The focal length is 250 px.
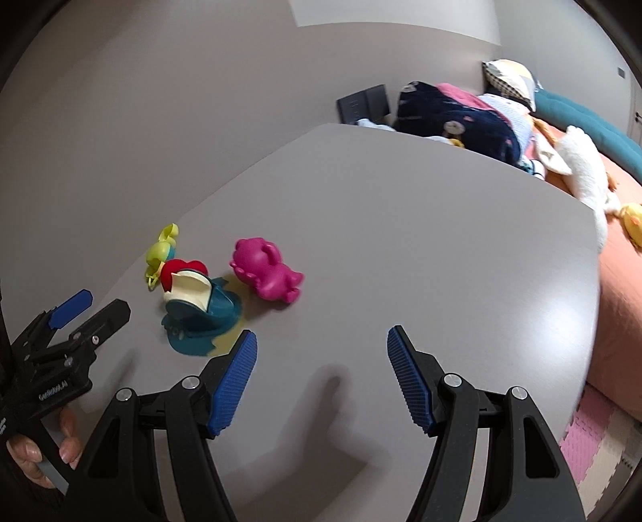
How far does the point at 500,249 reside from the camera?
0.573ft

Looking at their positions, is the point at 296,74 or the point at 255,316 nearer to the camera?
the point at 255,316

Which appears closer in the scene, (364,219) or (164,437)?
(164,437)

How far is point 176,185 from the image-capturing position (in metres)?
0.31

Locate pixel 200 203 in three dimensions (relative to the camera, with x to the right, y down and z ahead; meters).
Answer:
(-0.195, -0.107, 0.351)

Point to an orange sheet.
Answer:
(618, 289)

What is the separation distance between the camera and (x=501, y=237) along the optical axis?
0.18 metres

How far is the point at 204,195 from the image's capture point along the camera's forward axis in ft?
1.16

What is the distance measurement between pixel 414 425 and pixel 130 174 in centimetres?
41.5

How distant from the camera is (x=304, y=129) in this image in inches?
16.55

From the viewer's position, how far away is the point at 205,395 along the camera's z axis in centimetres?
6.9

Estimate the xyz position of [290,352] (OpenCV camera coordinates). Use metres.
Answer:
(-0.023, 0.059, 0.169)

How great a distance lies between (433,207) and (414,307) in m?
0.12

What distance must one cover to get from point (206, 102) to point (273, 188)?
179mm

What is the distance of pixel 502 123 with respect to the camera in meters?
0.35

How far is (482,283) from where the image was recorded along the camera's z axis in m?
0.16

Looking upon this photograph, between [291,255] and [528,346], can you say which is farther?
[291,255]

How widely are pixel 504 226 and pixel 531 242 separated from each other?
32 millimetres
